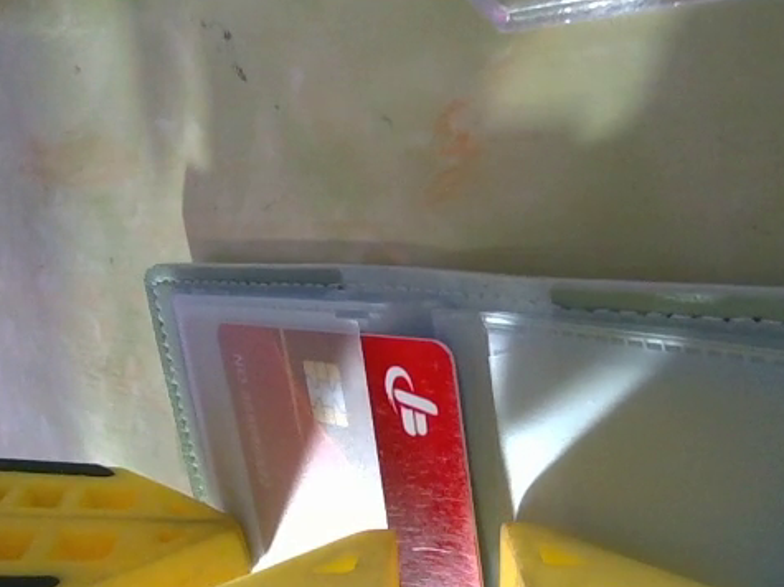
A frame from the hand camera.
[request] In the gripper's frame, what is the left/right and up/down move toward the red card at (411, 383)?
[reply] 0.5 centimeters left / 2.2 centimeters up
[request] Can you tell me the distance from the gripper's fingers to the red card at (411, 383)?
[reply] roughly 2.6 centimeters
